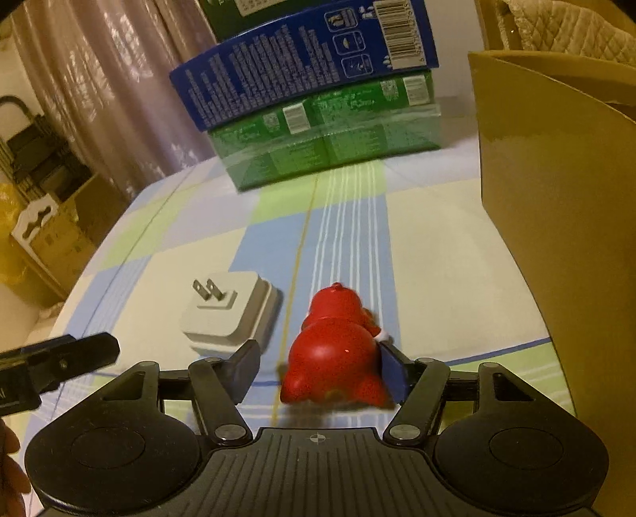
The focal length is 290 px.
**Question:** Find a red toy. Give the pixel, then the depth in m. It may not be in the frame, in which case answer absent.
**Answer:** [334, 350], 0.121 m

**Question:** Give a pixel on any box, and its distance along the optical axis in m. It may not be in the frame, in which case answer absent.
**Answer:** [557, 207], 0.100 m

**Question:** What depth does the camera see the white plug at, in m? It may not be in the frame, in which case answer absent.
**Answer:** Roughly 0.190 m.

